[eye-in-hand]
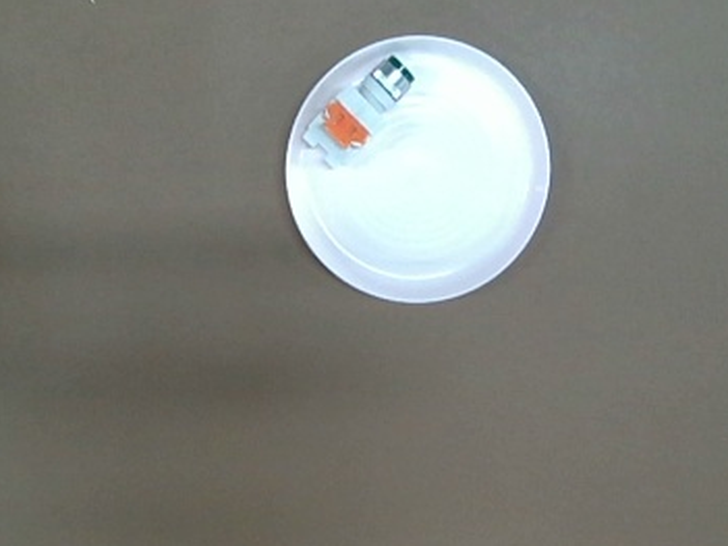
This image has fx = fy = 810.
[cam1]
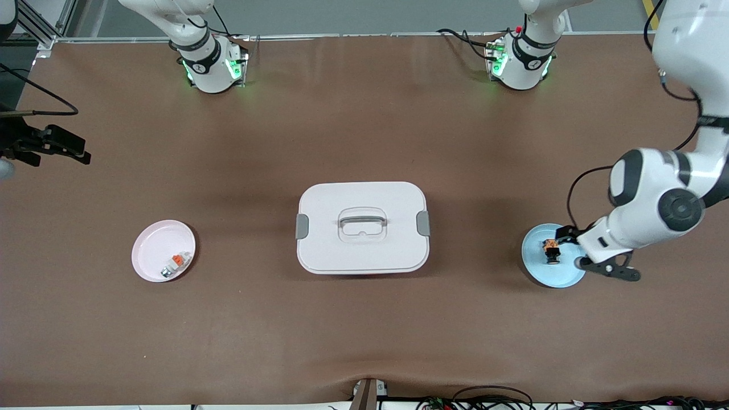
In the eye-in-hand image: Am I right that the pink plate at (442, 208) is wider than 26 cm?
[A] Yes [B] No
B
